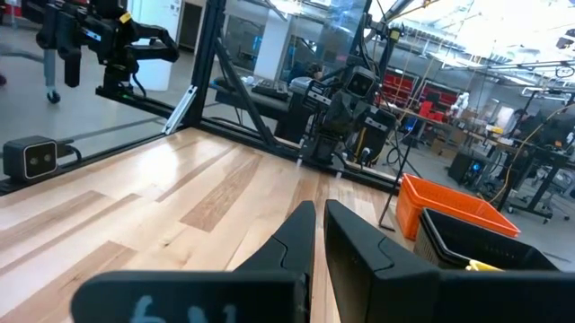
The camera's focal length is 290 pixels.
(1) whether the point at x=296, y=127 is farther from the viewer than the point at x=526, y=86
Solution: No.
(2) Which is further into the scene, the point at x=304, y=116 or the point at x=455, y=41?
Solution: The point at x=455, y=41.
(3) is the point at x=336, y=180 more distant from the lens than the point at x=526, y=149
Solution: No.
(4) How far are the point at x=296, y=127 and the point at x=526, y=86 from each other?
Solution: Approximately 5.2m.
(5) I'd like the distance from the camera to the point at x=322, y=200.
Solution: Approximately 0.6m.
